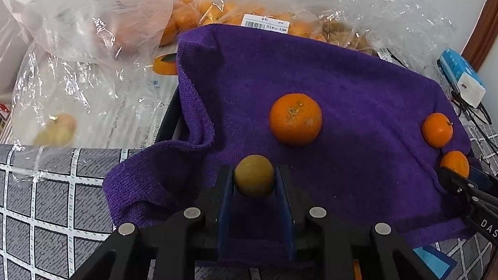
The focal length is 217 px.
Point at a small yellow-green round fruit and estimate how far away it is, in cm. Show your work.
Position in the image: (252, 182)
Edge pixels: (254, 154), (254, 197)
Size in the image = 197 - 154 = 43 px
True size: about 2.3 cm
Depth = focal length * true size / size in the image = 217 * 2.3 / 43 = 11.6 cm
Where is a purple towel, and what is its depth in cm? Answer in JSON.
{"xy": [346, 83], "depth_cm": 23.4}
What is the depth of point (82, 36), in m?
0.155
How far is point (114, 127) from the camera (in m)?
0.155
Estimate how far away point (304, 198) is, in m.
0.086
